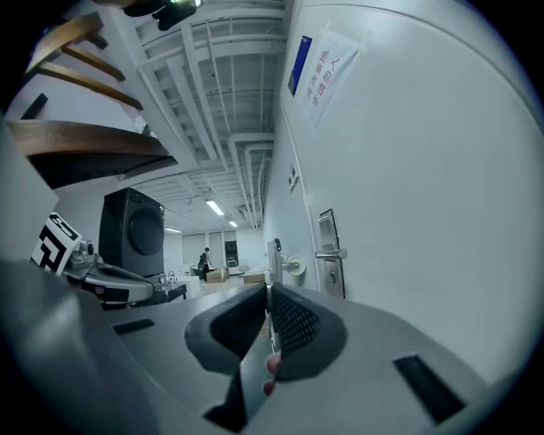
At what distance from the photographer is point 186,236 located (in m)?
3.869

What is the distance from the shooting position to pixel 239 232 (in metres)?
3.993

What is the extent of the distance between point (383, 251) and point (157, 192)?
3.307 m

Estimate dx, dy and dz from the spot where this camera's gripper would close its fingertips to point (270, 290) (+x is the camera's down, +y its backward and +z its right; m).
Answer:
(0.009, 0.002, 0.006)

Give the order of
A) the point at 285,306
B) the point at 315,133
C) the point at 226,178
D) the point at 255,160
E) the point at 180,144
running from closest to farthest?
the point at 285,306 → the point at 315,133 → the point at 180,144 → the point at 255,160 → the point at 226,178

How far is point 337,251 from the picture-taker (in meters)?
0.258

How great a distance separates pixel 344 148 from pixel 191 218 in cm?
398.2

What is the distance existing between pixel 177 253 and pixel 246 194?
10.211 ft

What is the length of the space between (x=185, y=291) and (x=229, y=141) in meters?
2.318

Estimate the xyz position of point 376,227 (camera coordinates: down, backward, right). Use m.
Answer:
(0.015, -0.211, 0.206)

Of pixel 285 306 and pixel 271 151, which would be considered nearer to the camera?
pixel 285 306

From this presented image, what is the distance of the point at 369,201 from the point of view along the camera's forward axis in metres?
0.226

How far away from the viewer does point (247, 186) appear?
2.348 metres

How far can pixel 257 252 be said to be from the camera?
3.969 meters

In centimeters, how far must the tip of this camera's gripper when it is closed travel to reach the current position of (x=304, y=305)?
4.7

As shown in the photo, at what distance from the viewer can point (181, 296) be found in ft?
5.235

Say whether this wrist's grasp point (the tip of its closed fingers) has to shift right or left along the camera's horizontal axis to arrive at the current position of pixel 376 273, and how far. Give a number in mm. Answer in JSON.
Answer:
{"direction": "right", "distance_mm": 221}

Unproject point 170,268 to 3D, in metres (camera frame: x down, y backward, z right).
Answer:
(1.599, -3.379, -3.283)

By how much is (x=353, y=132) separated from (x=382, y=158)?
10.4 centimetres

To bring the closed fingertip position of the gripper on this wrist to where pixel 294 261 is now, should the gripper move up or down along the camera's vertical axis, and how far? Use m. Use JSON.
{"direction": "down", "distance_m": 0.195}

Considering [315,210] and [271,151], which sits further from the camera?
[271,151]

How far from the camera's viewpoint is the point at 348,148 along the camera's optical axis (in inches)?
10.07

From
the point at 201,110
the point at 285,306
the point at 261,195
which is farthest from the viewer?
the point at 261,195

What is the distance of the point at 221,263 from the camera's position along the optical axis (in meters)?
4.015

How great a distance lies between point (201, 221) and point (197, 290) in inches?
82.06

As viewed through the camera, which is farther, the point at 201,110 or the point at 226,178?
the point at 226,178

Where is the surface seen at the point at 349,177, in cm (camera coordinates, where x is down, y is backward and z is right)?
(-10.2, -27.4, 18.8)
